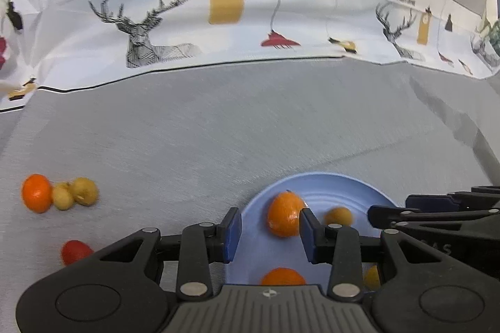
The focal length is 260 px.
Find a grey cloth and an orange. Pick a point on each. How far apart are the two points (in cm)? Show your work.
Grey cloth: at (174, 148), depth ≈ 27.6 cm
Orange: at (283, 214), depth ≈ 22.2 cm
Difference across the image ≈ 13.1 cm
Depth difference = 27.6 − 22.2 = 5.4 cm
Total distance = √(difference across the image² + depth difference²) = √(13.1² + 5.4²) = 14.2 cm
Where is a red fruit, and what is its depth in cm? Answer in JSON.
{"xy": [74, 250], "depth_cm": 16.0}
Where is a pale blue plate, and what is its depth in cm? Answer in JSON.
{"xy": [262, 252], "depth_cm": 21.8}
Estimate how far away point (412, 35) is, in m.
0.645
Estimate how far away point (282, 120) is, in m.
0.338
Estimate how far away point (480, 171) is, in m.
0.375
